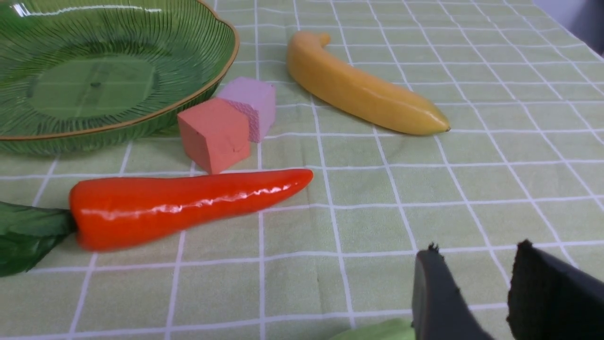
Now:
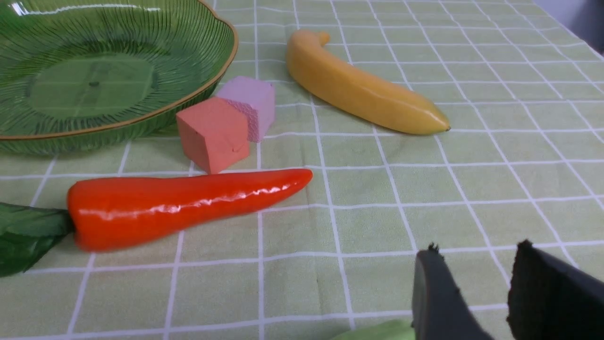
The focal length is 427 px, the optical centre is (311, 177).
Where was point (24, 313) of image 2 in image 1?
[27, 312]
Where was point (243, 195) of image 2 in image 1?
[244, 195]
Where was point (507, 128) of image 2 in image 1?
[507, 128]
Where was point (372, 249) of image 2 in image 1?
[372, 248]
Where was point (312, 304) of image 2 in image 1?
[313, 303]
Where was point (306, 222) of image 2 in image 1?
[307, 222]
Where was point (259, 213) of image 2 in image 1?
[260, 213]
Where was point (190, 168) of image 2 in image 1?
[192, 168]
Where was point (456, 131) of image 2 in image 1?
[456, 131]
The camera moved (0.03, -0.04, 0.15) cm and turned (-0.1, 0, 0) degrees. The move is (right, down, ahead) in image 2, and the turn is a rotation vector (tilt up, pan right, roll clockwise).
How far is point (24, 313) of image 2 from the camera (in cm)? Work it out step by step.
Match in image 1: (27, 312)
Lens distortion: small
Corrected for the turn = (27, 312) rotated by (0.1, 0, 0) degrees = (27, 311)
Shift in x = 27 − 24 = 3 px, too small to triangulate
Depth ≈ 22.0 cm
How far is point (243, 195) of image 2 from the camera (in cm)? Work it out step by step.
Match in image 1: (244, 195)
Lens distortion: small
Corrected for the turn = (244, 195) rotated by (0.1, 0, 0) degrees = (244, 194)
Shift in x = 244 − 243 = 1 px, too small to triangulate
Depth ≈ 26.4 cm
